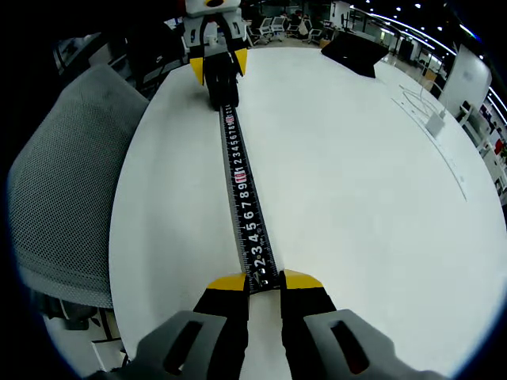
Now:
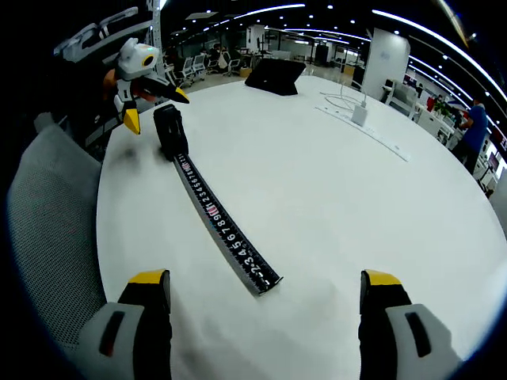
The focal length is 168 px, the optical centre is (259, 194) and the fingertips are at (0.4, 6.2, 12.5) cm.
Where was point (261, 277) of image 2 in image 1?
[261, 275]
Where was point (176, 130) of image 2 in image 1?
[225, 80]
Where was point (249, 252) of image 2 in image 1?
[261, 240]
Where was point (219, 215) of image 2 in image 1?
[245, 184]
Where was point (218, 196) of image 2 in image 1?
[251, 162]
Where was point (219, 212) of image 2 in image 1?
[246, 181]
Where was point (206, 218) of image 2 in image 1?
[230, 183]
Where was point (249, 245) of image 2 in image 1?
[264, 233]
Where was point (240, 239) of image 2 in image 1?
[257, 221]
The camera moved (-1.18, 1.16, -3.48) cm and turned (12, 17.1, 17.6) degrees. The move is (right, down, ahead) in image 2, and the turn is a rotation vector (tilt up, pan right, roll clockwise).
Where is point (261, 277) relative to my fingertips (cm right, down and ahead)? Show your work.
Match in image 1: (261, 275)
Lens distortion: small
Without the rotation = (261, 275) rotated by (-12, -17.1, -17.6) degrees = (242, 329)
Parallax in y = 329 - 277 = 52 px
Pixels from centre = 329 - 194 = 135 px
Depth = (focal length × move down - pixels from centre × move ahead) / parallax = (168 × 1.16 - 135 × (-3.48)) / 52 = (194.88 - (-469.8)) / 52 = 664.68 / 52 = 12.8 cm
Right of the camera ≈ 0.2 cm
Down from the camera ≈ 6.9 cm
From the fingertips = (right, down, depth) - fingertips = (0.2, 6.9, 12.8) - (0.4, 6.2, 12.5) = (-0.2, 0.7, 0.3) cm
Between the fingers? yes
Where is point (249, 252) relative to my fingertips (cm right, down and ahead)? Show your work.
Match in image 1: (261, 240)
Lens distortion: small
Without the rotation = (261, 240) rotated by (-12, -17.1, -17.6) degrees = (230, 288)
Parallax in y = 288 - 252 = 36 px
Pixels from centre = 288 - 194 = 94 px
Depth = (focal length × move down - pixels from centre × move ahead) / parallax = (168 × 1.16 - 94 × (-3.48)) / 36 = (194.88 - (-327.12)) / 36 = 522 / 36 = 14.5 cm
Right of the camera ≈ -1.0 cm
Down from the camera ≈ 5.2 cm
From the fingertips = (right, down, depth) - fingertips = (-1.0, 5.2, 14.5) - (0.4, 6.2, 12.5) = (-1.4, -1.0, 2.0) cm
Between the fingers? no
